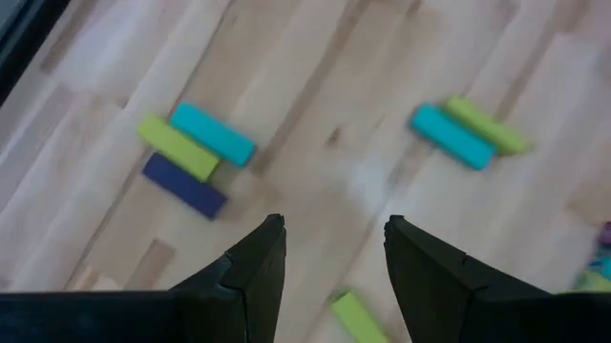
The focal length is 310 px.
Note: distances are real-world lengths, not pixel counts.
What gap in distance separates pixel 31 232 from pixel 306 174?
0.26m

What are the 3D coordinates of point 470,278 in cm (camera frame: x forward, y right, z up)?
(6.3, 3.3, -2.1)

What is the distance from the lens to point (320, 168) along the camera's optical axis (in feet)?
0.93

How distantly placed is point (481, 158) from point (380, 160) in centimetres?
8.7

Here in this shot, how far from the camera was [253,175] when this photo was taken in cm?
28.3

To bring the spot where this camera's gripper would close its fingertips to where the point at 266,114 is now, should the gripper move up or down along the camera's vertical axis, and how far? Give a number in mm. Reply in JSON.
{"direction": "up", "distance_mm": 74}

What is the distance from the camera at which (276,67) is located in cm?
28.6

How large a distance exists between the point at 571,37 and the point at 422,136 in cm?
17.1

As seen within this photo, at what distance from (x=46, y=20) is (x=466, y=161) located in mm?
400

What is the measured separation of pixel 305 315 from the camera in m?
0.28

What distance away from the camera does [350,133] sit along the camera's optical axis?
0.935 ft

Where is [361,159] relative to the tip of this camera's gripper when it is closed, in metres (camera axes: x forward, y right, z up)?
(0.175, 0.039, 0.033)

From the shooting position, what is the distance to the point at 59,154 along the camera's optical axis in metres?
0.28

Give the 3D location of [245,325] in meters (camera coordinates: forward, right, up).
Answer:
(0.061, -0.012, -0.030)

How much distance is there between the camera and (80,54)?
28.5 centimetres

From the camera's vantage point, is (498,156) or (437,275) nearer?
(437,275)

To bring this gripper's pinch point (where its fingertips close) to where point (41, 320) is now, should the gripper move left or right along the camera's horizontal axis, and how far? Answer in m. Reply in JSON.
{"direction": "left", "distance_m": 0.041}

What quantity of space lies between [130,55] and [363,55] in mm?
217

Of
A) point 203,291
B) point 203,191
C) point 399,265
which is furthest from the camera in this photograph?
point 203,191

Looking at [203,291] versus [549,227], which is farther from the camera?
[549,227]

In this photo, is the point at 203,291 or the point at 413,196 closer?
the point at 203,291

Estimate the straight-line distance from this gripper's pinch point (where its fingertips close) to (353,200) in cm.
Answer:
17.7

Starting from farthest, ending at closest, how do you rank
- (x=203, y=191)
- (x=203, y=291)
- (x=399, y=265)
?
(x=203, y=191)
(x=399, y=265)
(x=203, y=291)

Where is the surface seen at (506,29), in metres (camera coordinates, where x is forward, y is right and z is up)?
(0.289, 0.187, 0.138)

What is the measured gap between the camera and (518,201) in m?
0.28

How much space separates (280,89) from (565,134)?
0.27 m

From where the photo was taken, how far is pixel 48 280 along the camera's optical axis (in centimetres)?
27.9
